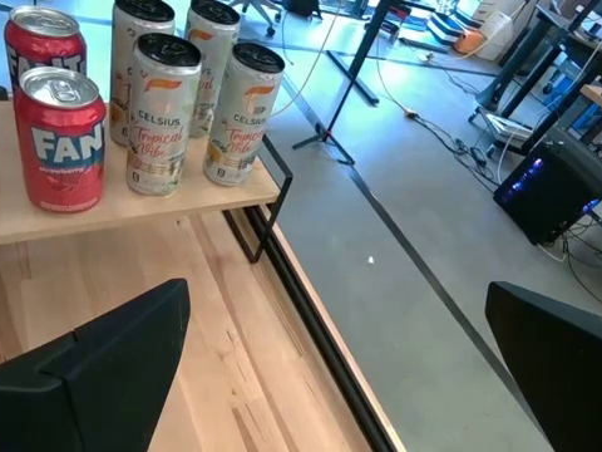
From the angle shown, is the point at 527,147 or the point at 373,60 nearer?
the point at 527,147

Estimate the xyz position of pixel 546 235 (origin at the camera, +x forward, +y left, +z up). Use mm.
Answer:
(2570, -1579, -61)

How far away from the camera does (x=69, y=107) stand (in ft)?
1.02

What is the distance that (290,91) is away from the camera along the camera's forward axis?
9.464 feet

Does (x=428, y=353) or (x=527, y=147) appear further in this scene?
(x=527, y=147)

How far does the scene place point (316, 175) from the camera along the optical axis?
2317 millimetres

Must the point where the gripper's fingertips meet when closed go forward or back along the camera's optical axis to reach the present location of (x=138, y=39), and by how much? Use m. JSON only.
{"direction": "forward", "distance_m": 0.235}

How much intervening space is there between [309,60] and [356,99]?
55.5 cm

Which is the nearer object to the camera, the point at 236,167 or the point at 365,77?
the point at 236,167

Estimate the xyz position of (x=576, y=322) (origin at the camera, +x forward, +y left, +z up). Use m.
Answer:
(0.079, -0.055, -0.019)

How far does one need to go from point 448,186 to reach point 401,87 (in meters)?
1.35

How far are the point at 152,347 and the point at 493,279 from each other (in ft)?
7.93

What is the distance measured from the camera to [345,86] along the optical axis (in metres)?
3.17

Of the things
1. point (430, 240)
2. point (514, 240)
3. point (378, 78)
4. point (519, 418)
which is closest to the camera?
point (519, 418)

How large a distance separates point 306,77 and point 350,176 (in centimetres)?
113.1

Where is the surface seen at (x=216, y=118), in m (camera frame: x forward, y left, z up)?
(0.441, 0.091, 0.116)

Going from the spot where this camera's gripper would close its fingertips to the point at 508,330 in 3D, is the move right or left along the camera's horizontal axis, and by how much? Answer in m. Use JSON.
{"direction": "right", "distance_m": 0.037}

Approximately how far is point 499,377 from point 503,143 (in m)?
2.36

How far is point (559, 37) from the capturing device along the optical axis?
3.22m

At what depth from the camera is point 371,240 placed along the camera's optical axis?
6.876 feet

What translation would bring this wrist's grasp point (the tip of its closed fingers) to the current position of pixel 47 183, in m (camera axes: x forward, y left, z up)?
(0.244, 0.232, 0.055)

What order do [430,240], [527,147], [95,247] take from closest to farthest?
[95,247]
[430,240]
[527,147]

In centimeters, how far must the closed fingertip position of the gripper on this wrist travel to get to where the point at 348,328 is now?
163.0

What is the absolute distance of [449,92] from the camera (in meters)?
4.03

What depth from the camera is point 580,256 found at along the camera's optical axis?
8.912 ft

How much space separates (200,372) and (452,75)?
15.214ft

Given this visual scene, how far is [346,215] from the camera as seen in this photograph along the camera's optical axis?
2.17m
